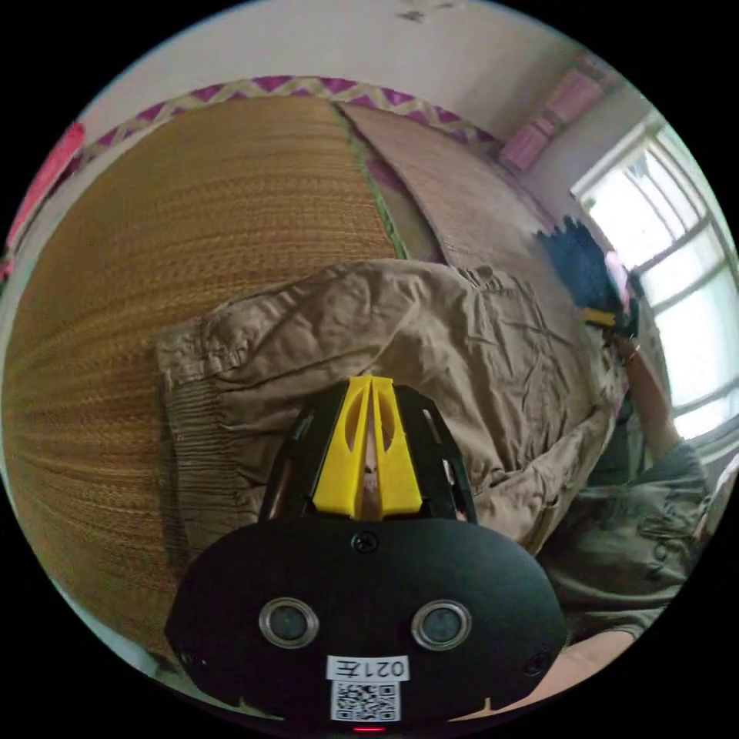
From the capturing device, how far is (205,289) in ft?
0.52

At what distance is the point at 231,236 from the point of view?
0.595ft

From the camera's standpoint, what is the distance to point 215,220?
0.18m

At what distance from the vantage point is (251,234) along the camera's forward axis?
7.45 inches

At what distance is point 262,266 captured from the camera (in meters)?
0.18

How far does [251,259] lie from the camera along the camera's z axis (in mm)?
181
